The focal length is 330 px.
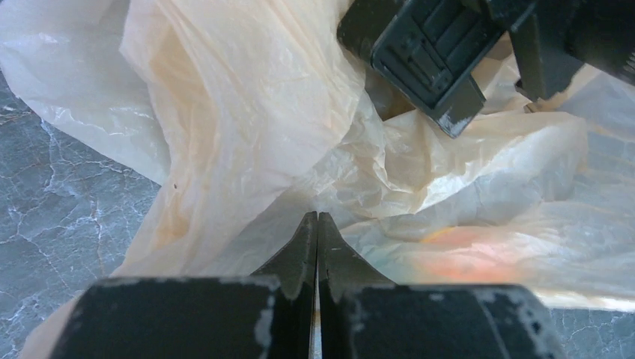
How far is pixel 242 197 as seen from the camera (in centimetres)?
12.9

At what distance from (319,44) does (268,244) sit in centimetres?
9.1

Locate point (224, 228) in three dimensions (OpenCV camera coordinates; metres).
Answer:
(-0.040, 0.019, 0.130)

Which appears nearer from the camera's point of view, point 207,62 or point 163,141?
point 207,62

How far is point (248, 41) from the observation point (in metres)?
0.116

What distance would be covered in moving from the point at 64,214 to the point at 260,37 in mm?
129

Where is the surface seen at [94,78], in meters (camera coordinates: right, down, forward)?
(-0.106, -0.048, 0.150)

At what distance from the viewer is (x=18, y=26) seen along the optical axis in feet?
0.453

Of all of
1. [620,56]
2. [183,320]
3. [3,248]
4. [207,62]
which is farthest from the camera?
[3,248]

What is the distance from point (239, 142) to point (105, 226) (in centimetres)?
9.1

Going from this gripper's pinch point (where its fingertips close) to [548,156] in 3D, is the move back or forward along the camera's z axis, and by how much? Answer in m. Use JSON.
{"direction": "forward", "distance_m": 0.025}

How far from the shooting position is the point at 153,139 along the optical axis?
158 millimetres

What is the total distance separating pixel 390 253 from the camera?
16.3 cm

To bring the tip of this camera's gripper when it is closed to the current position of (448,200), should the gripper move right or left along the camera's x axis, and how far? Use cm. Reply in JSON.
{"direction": "right", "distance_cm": 6.7}

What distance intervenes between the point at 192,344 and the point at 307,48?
0.106 meters

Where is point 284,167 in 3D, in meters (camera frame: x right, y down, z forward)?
(-0.015, -0.005, 0.127)

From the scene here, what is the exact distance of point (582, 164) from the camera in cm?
18.7

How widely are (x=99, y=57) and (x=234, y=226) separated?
0.104 m

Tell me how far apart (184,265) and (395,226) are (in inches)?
3.90

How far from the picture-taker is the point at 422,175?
15.3 cm

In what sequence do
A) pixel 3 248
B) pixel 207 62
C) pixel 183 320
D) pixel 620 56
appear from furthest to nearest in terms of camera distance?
pixel 3 248 → pixel 207 62 → pixel 620 56 → pixel 183 320

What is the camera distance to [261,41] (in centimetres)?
11.6

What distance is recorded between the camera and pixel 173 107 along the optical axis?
0.139 meters

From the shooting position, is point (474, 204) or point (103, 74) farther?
point (474, 204)

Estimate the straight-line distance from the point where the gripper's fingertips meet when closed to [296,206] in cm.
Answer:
1.3

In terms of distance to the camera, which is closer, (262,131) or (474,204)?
(262,131)

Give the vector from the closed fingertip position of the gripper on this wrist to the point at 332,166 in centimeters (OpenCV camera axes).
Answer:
(0.6, -2.5, 0.2)
